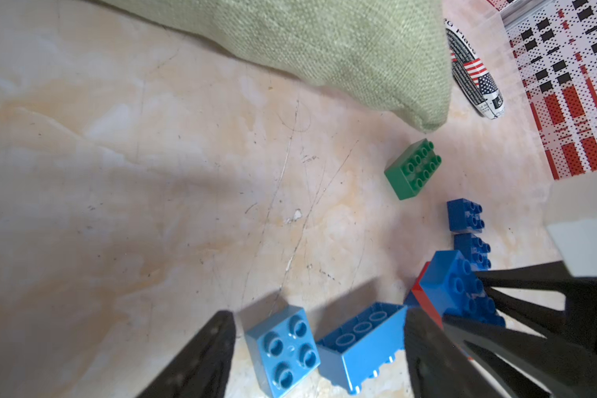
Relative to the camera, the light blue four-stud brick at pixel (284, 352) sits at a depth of 141 mm.
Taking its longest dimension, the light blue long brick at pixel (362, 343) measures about 68 mm.
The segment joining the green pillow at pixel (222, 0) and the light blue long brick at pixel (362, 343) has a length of 182 mm.
